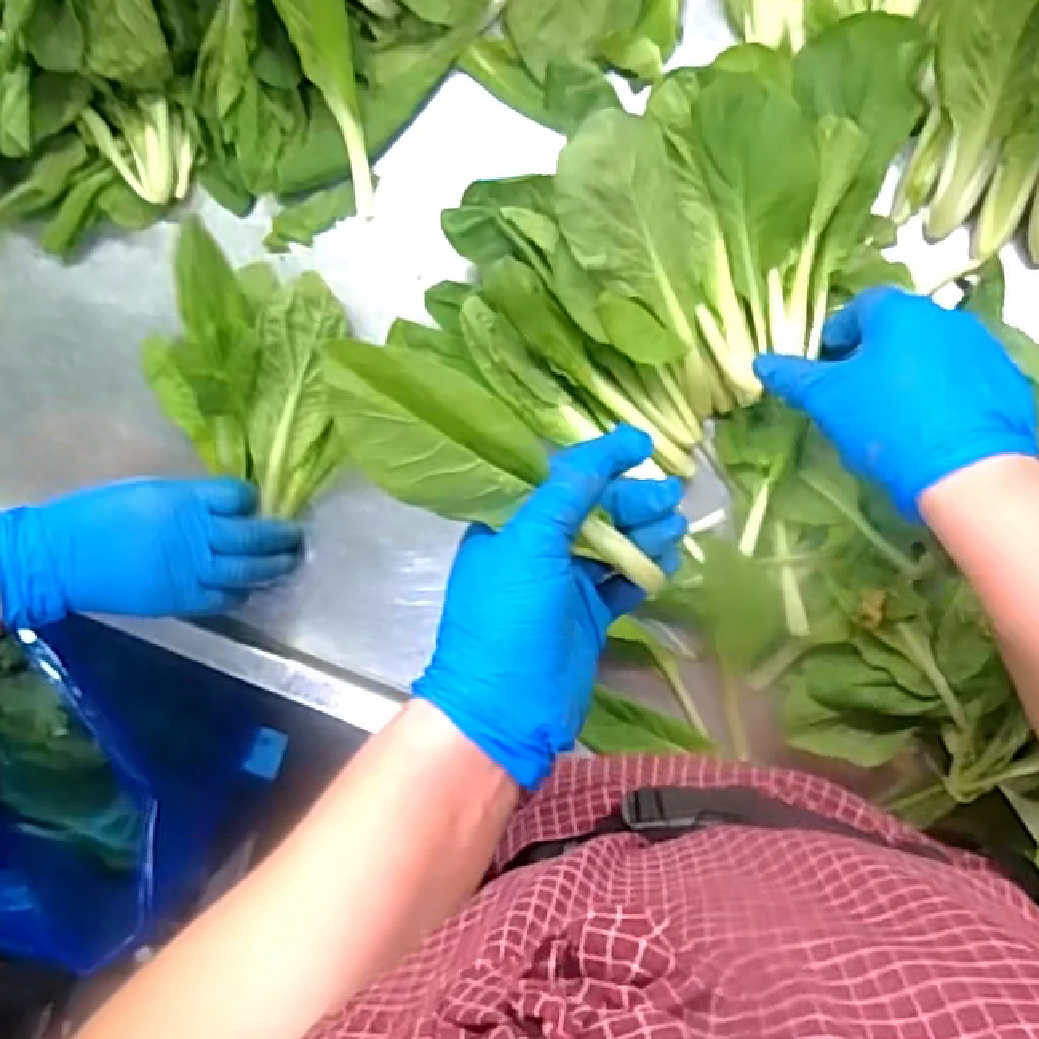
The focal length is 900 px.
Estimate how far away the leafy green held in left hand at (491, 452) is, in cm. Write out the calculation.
Edge pixels: (327, 392), (666, 577)
True size ~ 15.7 cm
Size in the image = sqrt((666 - 327)**2 + (577 - 392)**2) = 386 px
Distance from the camera = focal length * true size / size in the image = 900 * 15.7 / 386 = 36.6 cm
